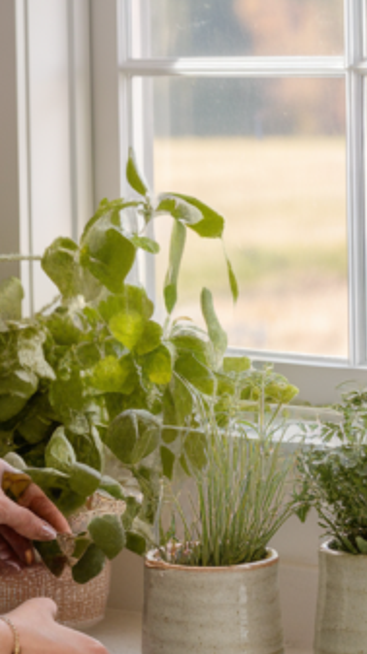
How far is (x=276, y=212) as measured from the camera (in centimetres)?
165

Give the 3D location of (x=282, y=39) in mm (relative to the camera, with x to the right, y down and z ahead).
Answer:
(107, -310, 1631)

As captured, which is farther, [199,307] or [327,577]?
[199,307]

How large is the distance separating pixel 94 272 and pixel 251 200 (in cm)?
26

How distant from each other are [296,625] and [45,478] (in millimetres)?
322

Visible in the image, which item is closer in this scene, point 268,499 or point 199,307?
point 268,499

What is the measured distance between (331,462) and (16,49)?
0.63 meters

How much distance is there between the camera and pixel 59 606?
4.95 feet

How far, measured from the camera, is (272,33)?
5.37 feet

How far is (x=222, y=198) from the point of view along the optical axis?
1.70 metres

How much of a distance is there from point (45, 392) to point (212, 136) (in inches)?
15.2

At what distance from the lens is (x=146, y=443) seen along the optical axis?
1.33m

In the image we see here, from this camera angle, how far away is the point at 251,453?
1353 millimetres

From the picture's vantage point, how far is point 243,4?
1658mm

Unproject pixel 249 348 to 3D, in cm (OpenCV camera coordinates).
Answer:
(8, 2, 169)

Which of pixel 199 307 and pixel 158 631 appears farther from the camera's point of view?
pixel 199 307

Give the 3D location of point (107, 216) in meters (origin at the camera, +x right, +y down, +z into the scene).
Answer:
(-0.08, -0.12, 1.58)

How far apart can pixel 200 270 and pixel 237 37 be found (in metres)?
0.27

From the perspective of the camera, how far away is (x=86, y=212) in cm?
174

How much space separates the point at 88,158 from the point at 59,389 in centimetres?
37

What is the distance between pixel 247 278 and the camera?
1.69 meters
